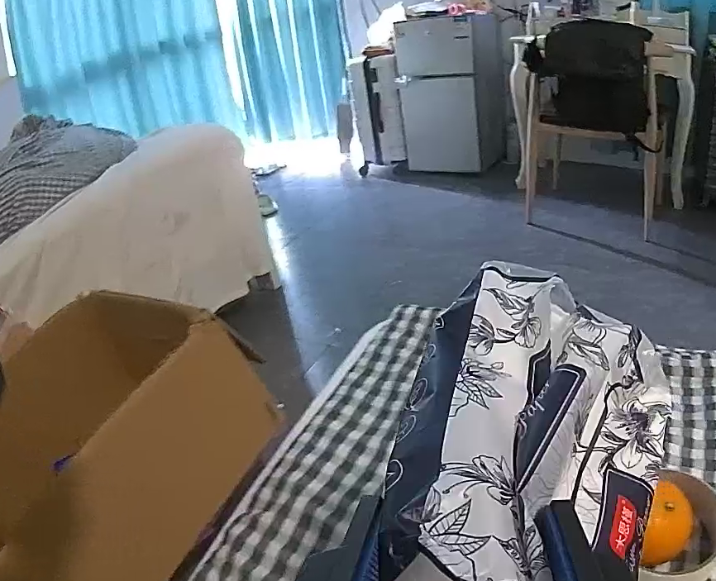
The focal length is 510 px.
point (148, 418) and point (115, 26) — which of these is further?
point (115, 26)

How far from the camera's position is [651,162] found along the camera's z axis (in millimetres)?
1469

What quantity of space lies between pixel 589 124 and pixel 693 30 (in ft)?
3.103

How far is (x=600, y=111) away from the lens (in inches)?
56.95

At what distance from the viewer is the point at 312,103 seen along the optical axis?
128.62 inches

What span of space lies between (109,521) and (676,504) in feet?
1.168

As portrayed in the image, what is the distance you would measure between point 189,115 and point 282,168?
2.487 feet

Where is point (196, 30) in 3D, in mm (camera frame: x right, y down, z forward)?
(-1154, -1761, 3017)

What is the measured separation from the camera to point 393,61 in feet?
7.631

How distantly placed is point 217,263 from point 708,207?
6.359 feet

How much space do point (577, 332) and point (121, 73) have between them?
3242mm

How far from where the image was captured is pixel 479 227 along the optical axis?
6.240 ft

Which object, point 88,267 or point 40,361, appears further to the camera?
point 88,267

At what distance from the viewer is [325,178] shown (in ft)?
9.438

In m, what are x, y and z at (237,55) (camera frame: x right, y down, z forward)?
(-0.910, -1.671, 3.300)

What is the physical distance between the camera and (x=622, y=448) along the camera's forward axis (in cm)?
11.4

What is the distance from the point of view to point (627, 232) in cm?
169.0

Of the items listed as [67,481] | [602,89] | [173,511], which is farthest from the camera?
[602,89]

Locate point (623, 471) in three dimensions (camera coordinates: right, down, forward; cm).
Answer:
(6.6, 4.5, 11.0)

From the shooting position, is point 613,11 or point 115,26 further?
point 115,26

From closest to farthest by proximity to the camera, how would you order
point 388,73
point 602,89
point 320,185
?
1. point 602,89
2. point 388,73
3. point 320,185

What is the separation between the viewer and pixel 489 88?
2.299 meters

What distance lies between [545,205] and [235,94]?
2448mm
